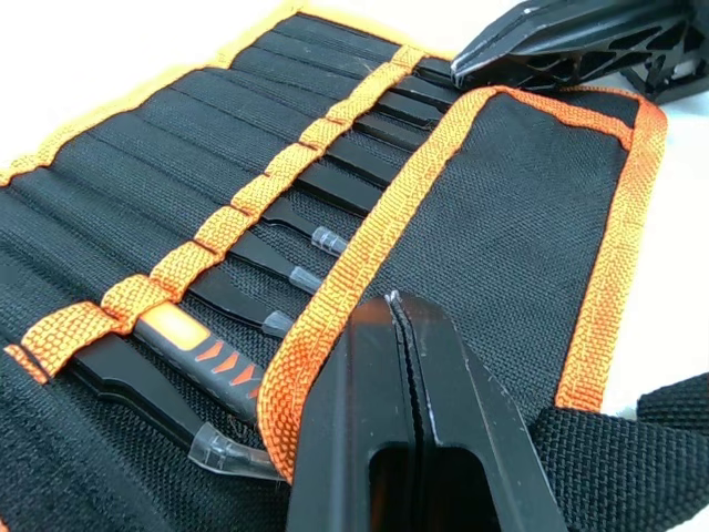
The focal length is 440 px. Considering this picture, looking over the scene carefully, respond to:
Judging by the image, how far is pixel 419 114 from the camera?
0.487 ft

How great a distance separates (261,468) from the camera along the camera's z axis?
8.1cm

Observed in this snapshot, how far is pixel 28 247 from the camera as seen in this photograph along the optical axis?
0.107m

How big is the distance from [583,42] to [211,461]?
0.525 ft

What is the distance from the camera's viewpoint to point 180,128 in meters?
0.146

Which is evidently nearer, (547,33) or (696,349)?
(696,349)

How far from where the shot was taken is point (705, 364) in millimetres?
104

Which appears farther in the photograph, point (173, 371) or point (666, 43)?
point (666, 43)

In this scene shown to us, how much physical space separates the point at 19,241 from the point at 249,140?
6.8 cm

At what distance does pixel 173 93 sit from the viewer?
0.161m

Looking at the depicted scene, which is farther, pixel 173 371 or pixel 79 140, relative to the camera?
pixel 79 140

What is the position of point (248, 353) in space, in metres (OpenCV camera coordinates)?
(-0.023, 0.019, 0.095)

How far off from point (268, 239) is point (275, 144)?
38mm

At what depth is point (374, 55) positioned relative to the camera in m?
0.174

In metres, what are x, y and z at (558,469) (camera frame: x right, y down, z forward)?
(0.038, 0.038, 0.080)

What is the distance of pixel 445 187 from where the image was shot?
12.5 cm

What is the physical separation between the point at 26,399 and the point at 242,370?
39 millimetres
